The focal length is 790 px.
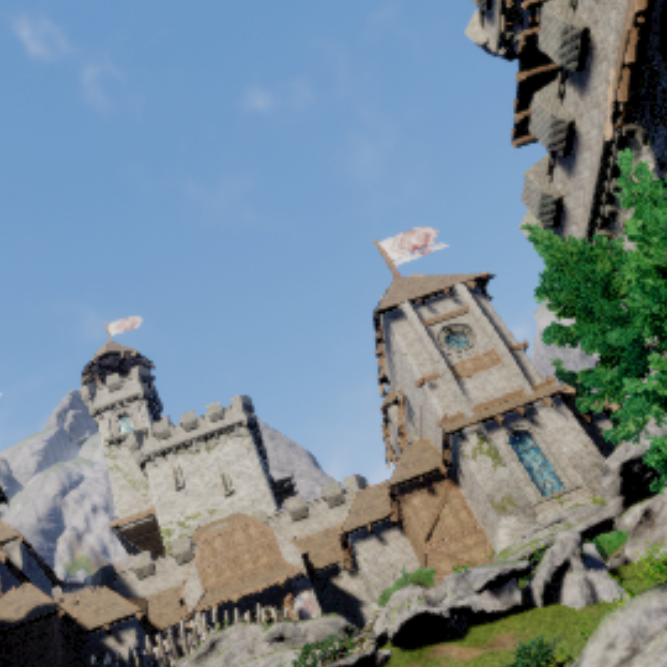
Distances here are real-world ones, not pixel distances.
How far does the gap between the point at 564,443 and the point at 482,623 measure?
14609 mm

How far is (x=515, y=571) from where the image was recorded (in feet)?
84.0

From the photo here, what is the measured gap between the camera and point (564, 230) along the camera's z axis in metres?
27.6

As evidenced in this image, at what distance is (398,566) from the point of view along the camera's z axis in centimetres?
4115

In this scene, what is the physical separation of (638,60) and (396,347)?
2507cm

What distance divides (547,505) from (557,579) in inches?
420

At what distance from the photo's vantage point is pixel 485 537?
1515 inches

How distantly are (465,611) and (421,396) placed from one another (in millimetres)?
18197

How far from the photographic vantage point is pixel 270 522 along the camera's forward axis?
5985 cm

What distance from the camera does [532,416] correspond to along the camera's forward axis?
3943 cm

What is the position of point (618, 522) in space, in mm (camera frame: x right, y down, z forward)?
(11735, 7793, 32338)

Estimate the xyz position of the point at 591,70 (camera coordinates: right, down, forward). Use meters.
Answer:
(7.47, -7.57, 22.98)

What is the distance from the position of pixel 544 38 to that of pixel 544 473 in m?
21.1

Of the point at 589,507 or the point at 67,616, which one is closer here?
the point at 589,507

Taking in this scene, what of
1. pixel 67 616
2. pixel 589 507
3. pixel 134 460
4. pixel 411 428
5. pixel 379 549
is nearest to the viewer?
pixel 589 507

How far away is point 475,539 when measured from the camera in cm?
3854

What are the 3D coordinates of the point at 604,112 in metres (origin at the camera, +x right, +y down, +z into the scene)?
(7.86, -6.38, 23.05)

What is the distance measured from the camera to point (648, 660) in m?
12.3

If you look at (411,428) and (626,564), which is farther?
(411,428)

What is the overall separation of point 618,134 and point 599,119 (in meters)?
0.89

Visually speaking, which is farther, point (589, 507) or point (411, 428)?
point (411, 428)

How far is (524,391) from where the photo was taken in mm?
40321

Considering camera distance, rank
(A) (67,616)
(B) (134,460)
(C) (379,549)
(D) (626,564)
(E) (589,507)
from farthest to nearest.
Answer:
(B) (134,460), (C) (379,549), (A) (67,616), (E) (589,507), (D) (626,564)
